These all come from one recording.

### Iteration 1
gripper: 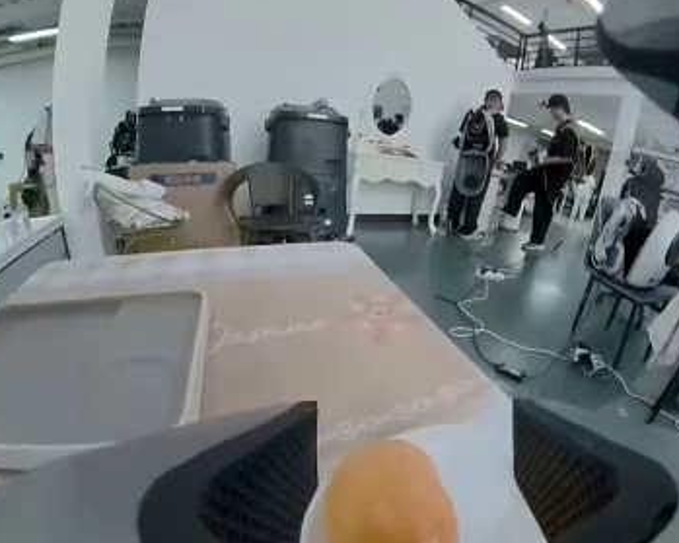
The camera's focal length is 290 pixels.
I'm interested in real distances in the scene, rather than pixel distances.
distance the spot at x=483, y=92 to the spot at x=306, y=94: 2.1 m

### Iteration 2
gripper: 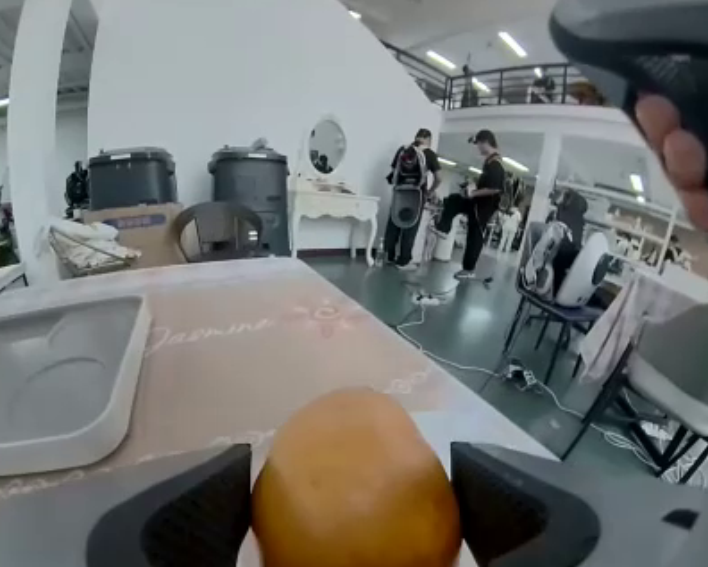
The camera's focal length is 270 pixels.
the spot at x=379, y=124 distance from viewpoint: 2.9 m
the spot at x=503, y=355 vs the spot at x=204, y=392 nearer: the spot at x=204, y=392
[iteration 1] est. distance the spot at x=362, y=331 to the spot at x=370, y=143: 2.5 m
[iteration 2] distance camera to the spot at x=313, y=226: 2.9 m
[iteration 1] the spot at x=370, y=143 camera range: 2.5 m
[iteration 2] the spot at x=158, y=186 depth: 1.4 m
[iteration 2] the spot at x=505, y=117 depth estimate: 4.1 m
